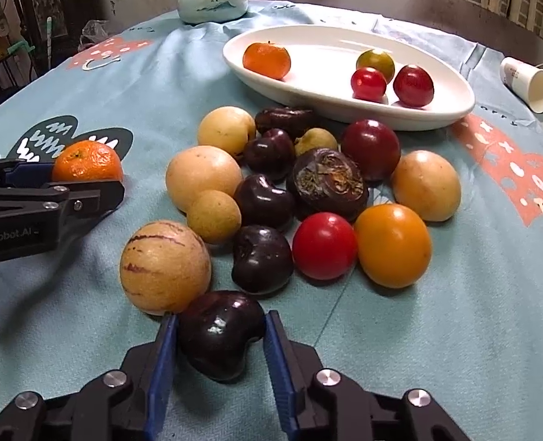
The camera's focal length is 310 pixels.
Query: What's the z-distance of the surface at (136, 382) from the camera?
Result: 7.0 centimetres.
Query: What's the z-distance of the surface at (297, 168) from the camera?
Result: 16.4 centimetres.
Query: What's the z-distance of the surface at (308, 299) from the camera?
Result: 14.0 centimetres.
Query: What's the z-distance of the surface at (406, 59) from the camera?
Result: 32.3 centimetres.
